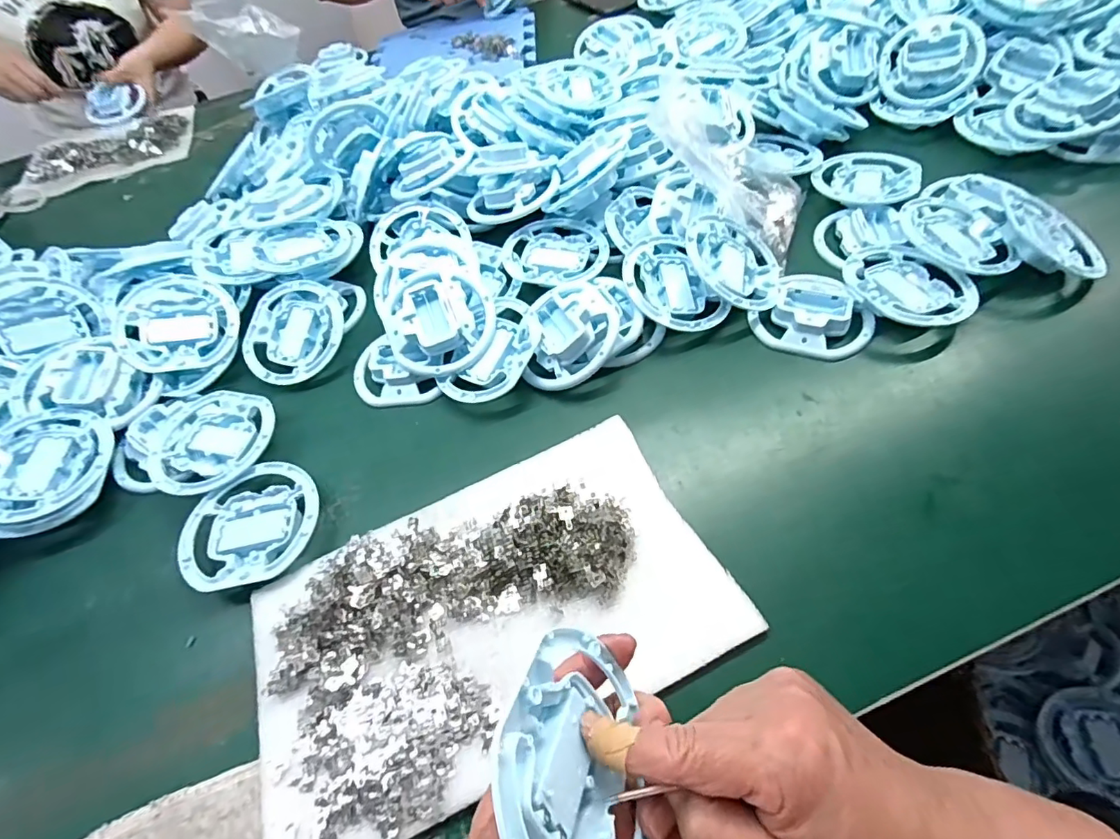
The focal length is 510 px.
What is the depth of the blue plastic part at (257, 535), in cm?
40.3
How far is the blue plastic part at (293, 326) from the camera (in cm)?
50.6
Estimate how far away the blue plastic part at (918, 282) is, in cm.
45.4
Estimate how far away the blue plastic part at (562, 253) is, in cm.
51.9
